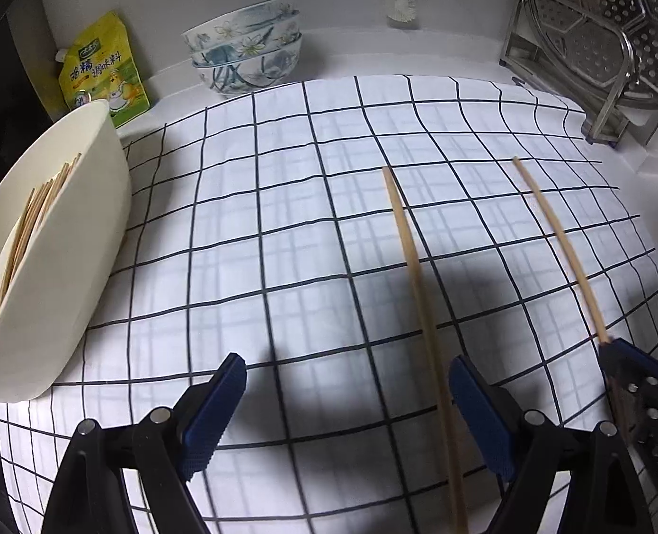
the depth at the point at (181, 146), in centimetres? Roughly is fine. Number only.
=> 22
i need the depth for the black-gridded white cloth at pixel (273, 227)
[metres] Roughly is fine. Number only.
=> 0.18
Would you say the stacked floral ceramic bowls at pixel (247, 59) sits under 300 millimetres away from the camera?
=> yes
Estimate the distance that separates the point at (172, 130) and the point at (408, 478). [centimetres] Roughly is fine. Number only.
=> 32
